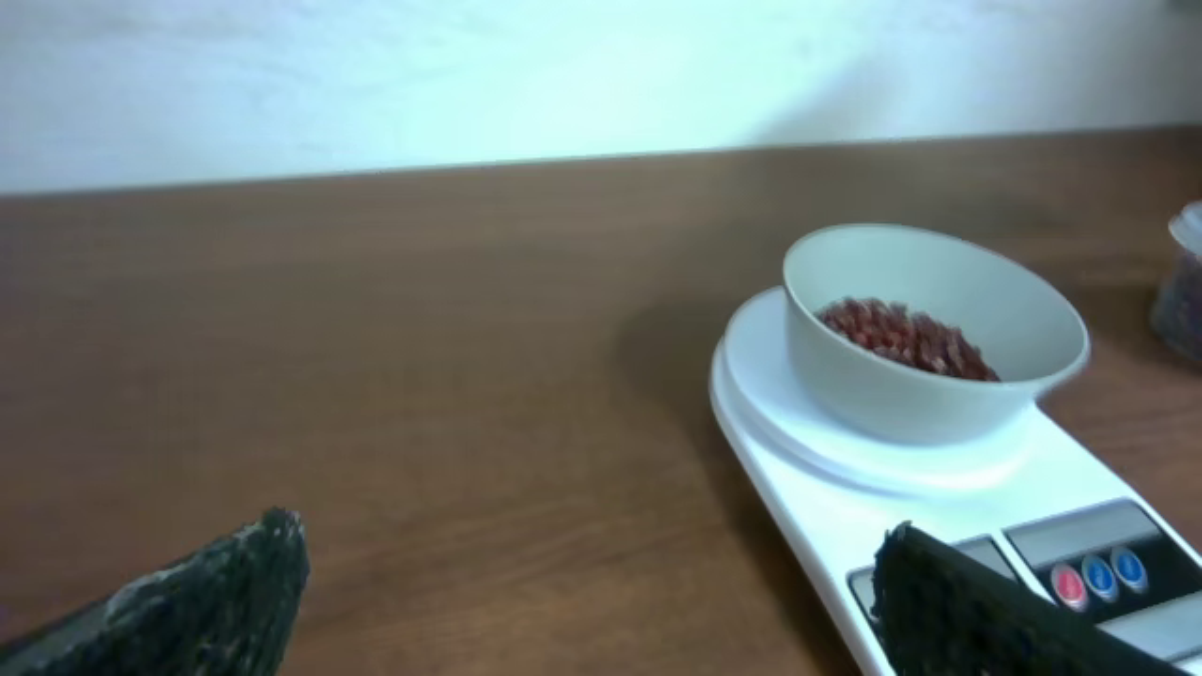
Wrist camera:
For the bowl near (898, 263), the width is 11.6 cm.
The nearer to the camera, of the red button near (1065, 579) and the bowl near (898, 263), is the red button.
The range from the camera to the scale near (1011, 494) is 25.1 cm.
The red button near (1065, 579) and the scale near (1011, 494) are 3.6 cm apart.
